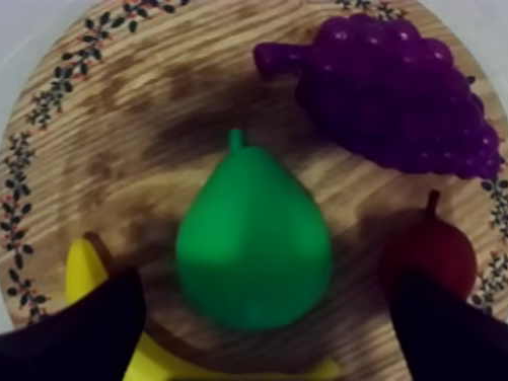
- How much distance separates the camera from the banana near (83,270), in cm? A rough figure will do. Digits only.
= 17
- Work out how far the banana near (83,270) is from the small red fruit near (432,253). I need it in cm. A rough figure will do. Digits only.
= 16
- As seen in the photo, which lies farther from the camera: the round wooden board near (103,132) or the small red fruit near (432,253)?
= round wooden board
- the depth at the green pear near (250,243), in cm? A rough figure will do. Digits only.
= 15
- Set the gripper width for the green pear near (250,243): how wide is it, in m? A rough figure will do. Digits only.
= 0.06
